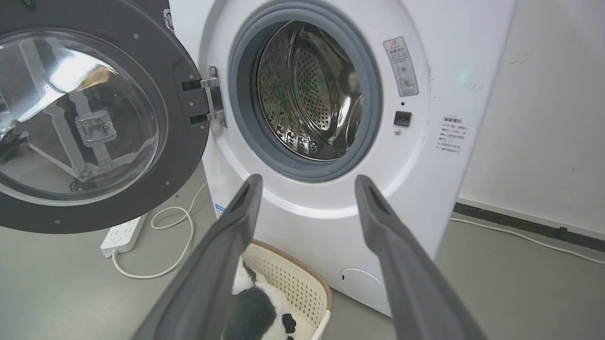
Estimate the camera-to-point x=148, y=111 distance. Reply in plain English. It's roughly 40.2 centimeters from the lens.
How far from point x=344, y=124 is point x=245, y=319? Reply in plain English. Best guess: 62.4 centimeters.
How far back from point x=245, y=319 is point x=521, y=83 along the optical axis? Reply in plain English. It's 18.8 centimeters deeper.
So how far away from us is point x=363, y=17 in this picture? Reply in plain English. About 32.3 centimeters.
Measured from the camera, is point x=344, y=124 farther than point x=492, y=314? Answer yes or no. Yes
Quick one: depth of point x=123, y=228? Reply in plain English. I'd say 81.8 centimeters.
